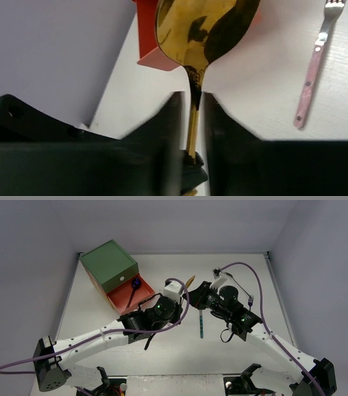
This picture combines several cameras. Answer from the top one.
Q: Estimate how much forward motion is left before the fingertips come level with the gold spoon seen at column 209, row 2.
A: Estimated 23 millimetres.
Q: Sideways, where's the gold spoon seen at column 209, row 2 compared to the fingertips?
A: That's 8 millimetres to the right.
